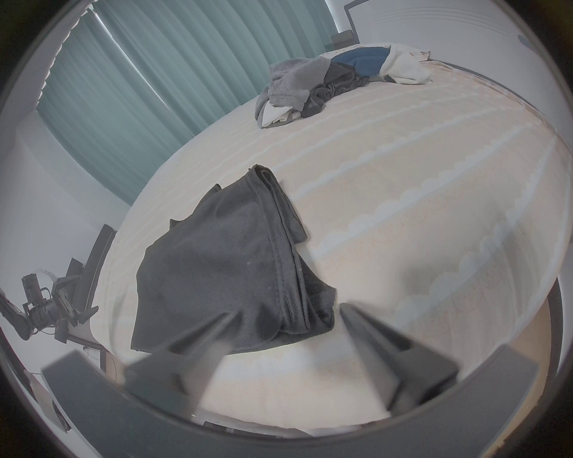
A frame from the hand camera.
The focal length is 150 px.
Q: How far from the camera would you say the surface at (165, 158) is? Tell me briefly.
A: 1413 millimetres.
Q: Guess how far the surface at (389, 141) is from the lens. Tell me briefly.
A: Maybe 160 millimetres.
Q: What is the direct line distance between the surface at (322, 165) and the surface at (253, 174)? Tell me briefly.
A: Roughly 88 millimetres.
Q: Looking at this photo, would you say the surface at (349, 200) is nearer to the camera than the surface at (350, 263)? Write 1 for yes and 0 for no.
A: 0
